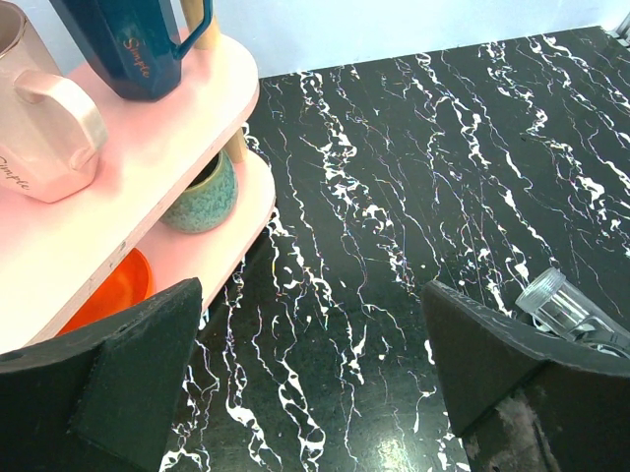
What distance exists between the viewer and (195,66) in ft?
1.207

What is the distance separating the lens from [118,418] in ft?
0.284

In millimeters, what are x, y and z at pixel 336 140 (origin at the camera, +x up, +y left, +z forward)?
(151, -30, 584)

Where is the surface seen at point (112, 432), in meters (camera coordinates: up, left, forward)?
(-0.043, 0.045, 0.084)

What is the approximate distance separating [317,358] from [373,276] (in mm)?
119

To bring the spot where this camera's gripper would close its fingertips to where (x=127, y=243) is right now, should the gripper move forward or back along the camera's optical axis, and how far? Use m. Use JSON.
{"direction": "forward", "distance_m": 0.124}

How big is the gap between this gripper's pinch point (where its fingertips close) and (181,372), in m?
0.054

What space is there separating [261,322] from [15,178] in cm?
26.7

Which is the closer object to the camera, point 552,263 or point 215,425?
point 215,425

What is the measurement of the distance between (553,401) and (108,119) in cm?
36.8

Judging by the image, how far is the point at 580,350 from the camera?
82 mm

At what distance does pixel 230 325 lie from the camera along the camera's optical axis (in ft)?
1.424

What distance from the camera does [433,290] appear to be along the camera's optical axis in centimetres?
13.9

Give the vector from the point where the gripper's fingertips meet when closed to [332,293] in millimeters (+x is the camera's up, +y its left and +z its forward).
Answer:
(-44, -21, 304)

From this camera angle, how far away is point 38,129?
0.731ft

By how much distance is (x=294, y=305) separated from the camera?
0.446 metres

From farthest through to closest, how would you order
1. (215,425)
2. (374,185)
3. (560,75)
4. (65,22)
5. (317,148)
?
(560,75) → (317,148) → (374,185) → (215,425) → (65,22)

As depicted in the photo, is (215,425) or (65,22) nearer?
(65,22)

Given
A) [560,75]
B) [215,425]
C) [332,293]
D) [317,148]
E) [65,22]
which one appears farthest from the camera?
[560,75]

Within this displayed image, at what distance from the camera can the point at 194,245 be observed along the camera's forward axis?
45.4cm

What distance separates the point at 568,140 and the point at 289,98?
0.440m

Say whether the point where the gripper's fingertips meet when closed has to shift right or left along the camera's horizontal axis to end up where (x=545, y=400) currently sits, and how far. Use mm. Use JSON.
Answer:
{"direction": "right", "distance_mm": 45}

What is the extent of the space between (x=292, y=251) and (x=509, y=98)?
45.4 centimetres

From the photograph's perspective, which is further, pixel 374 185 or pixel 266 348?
pixel 374 185

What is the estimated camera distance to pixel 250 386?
40.0 cm

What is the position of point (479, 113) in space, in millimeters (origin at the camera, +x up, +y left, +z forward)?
(203, -263, 613)

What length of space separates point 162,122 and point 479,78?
0.559 metres
